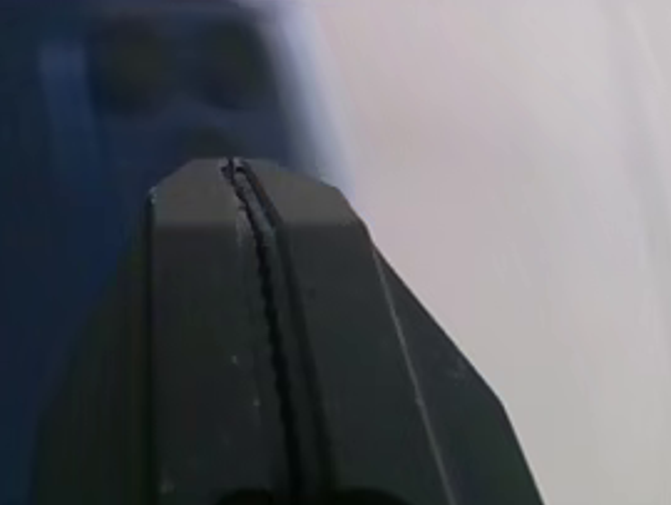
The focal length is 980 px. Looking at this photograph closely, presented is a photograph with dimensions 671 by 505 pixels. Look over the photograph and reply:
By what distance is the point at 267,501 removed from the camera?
0.200 ft

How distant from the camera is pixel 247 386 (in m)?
0.07

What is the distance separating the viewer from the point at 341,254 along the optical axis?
2.97 inches

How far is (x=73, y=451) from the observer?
6.3 centimetres

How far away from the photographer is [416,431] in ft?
0.22

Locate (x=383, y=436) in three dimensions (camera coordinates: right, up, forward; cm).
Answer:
(0.3, -1.1, 6.4)

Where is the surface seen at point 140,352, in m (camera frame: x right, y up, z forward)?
(-0.013, -0.007, 0.065)

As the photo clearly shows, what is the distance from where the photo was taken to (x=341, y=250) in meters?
0.08

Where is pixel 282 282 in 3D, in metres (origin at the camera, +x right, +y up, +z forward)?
(-0.004, -0.002, 0.072)

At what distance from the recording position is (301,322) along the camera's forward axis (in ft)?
0.23

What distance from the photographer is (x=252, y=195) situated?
3.26 inches

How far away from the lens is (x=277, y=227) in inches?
3.02
